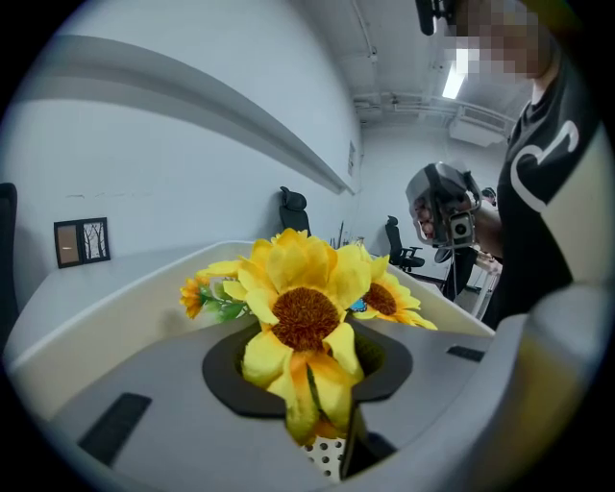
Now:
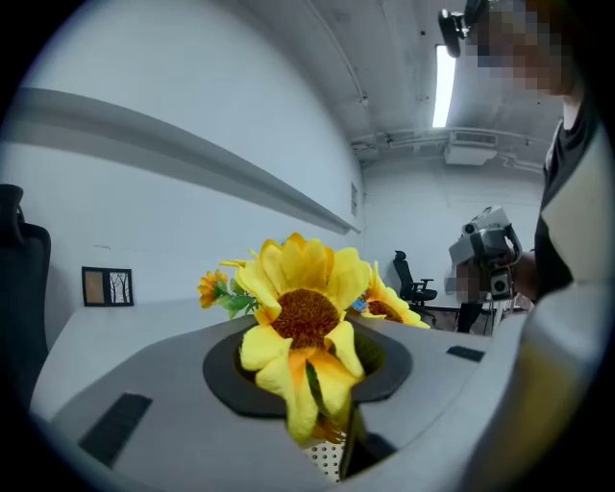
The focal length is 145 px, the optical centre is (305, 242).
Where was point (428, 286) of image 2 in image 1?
[416, 254]
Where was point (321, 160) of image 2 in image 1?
[321, 110]
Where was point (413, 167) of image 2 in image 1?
[416, 135]
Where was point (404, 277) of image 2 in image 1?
[394, 242]
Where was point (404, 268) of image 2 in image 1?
[394, 234]
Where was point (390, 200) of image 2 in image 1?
[388, 165]
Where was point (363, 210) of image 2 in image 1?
[359, 172]
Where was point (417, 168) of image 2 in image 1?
[420, 136]
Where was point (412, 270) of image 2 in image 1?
[402, 236]
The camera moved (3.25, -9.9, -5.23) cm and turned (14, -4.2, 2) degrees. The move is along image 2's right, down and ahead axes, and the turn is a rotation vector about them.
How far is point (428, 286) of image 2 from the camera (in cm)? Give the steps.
Match in image 1: (416, 254)
Lens distortion: too large to triangulate
Depth ≈ 212.7 cm
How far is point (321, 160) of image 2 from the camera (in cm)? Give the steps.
Match in image 1: (321, 110)
Lens distortion: too large to triangulate
Depth ≈ 134.6 cm
